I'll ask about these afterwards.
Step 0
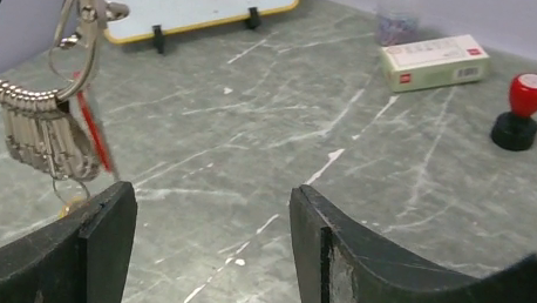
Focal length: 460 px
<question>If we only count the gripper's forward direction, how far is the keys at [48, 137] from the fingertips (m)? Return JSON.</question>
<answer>{"value_m": 0.033}</answer>
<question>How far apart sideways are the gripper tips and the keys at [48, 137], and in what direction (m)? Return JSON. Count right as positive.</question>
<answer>{"right_m": -0.069}</answer>
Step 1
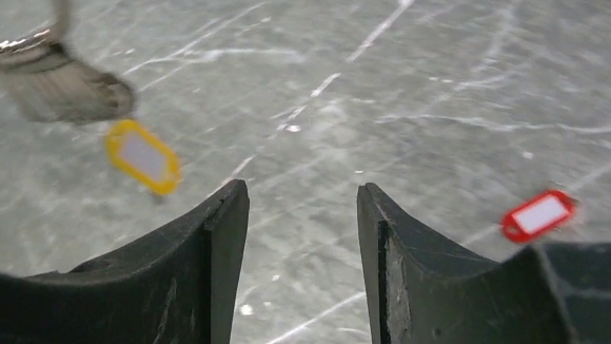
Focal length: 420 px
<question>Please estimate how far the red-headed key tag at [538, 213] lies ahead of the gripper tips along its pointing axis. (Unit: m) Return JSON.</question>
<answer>{"value_m": 0.053}</answer>
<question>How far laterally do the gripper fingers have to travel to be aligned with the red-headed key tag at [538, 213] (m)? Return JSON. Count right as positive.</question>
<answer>{"right_m": 0.148}</answer>
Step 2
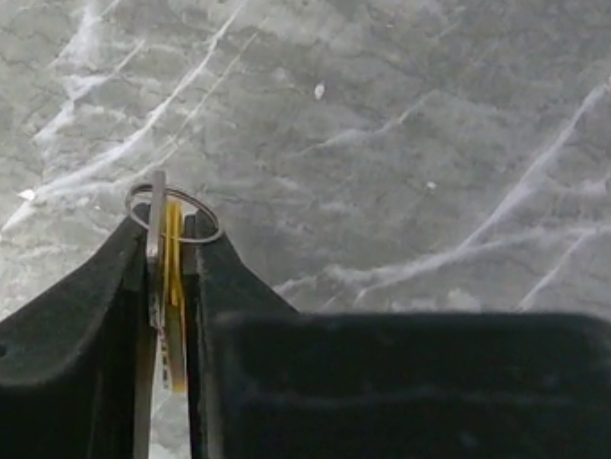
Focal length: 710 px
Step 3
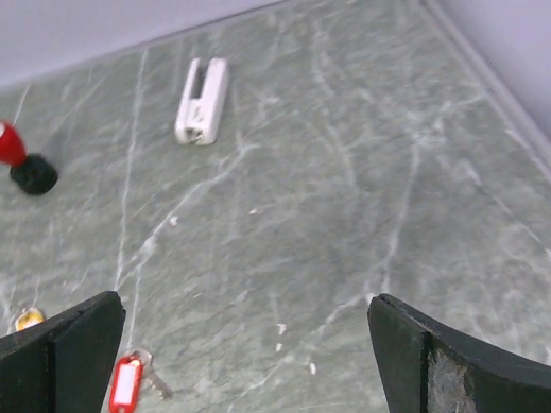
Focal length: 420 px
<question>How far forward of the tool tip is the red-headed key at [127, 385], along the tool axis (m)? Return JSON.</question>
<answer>{"value_m": 0.046}</answer>
